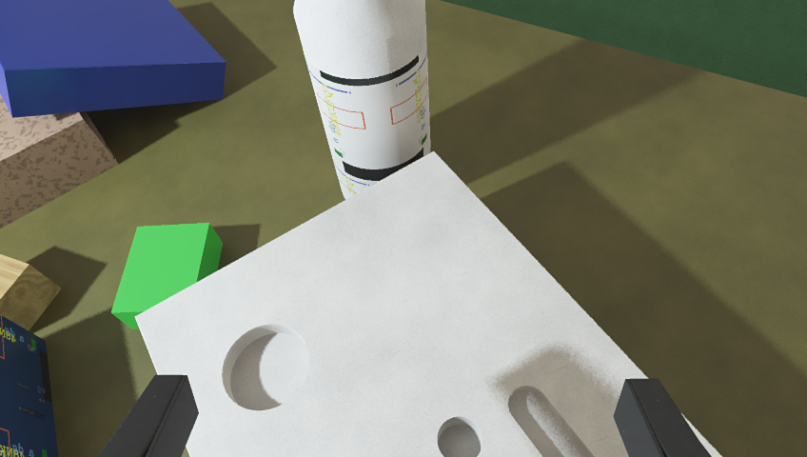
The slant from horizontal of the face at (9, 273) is 0 degrees.
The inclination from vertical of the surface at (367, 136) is 0 degrees.
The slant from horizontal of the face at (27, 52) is 27 degrees.
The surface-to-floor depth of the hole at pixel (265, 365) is 10 millimetres.
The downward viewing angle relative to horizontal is 57 degrees.
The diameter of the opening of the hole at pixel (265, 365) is 33 millimetres.
